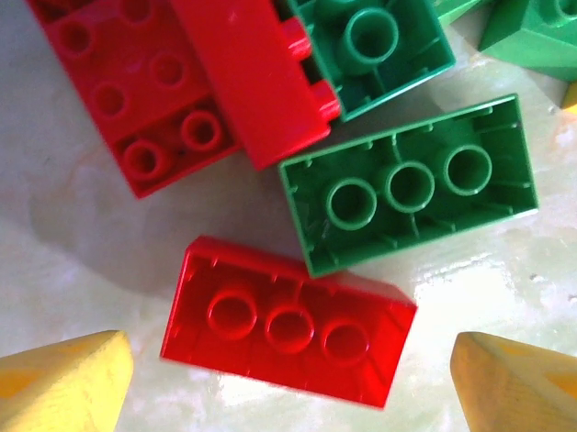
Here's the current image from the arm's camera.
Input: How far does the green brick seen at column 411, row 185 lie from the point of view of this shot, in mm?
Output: about 99 mm
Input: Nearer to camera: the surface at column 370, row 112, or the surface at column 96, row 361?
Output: the surface at column 96, row 361
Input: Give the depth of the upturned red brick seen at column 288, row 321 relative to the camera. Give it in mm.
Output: about 100 mm
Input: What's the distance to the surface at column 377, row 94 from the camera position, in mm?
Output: about 99 mm
